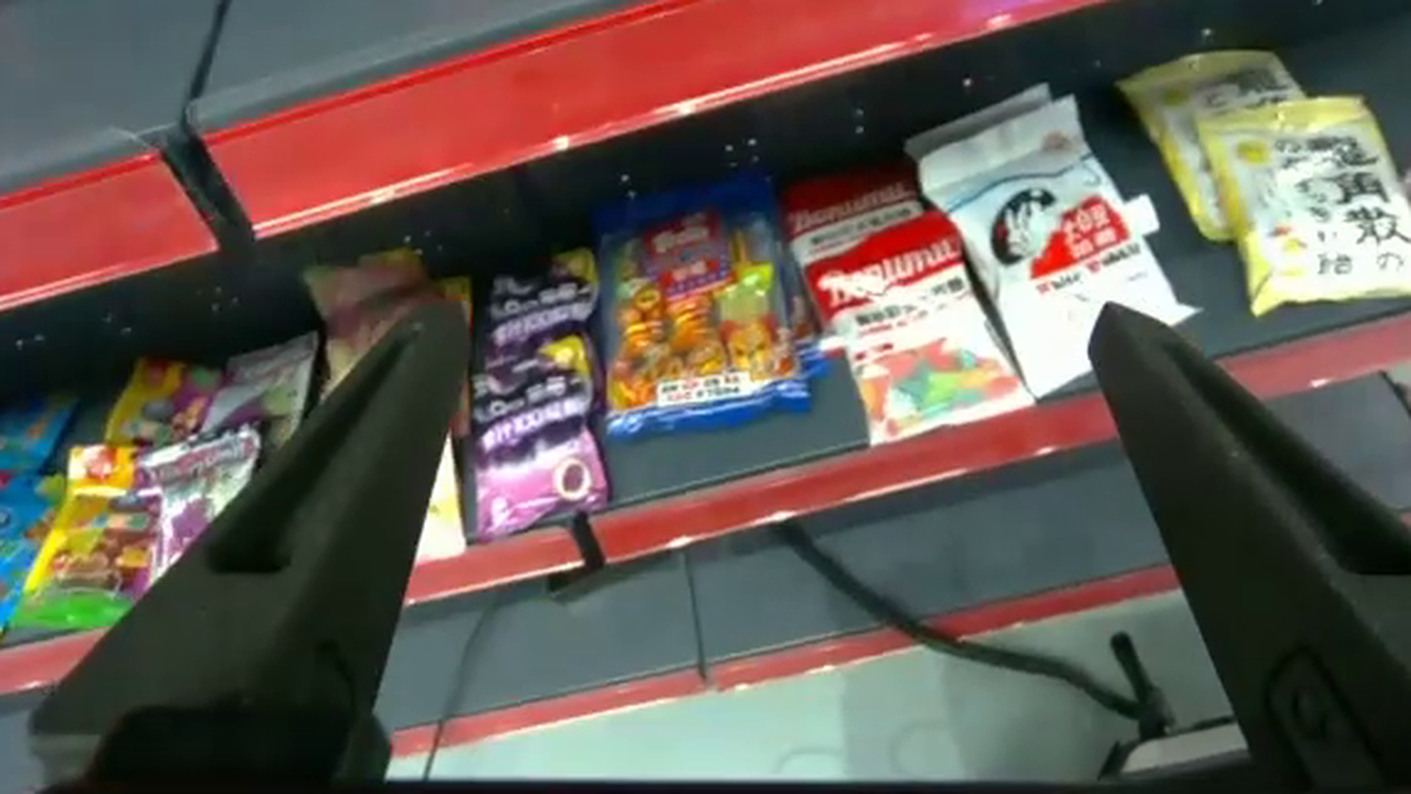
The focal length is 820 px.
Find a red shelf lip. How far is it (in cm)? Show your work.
Pixel: (102, 225)
Edges: (47, 184), (78, 290)
Span in pixels = √((78 - 47)² + (290 - 184)²) = 110 px
Actual span ≈ 4.2 cm
Depth = focal length × actual span / span in pixels = 820 × 4.2 / 110 = 31.3 cm
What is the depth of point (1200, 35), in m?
0.710
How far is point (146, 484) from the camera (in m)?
0.730
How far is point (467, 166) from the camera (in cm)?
29.5
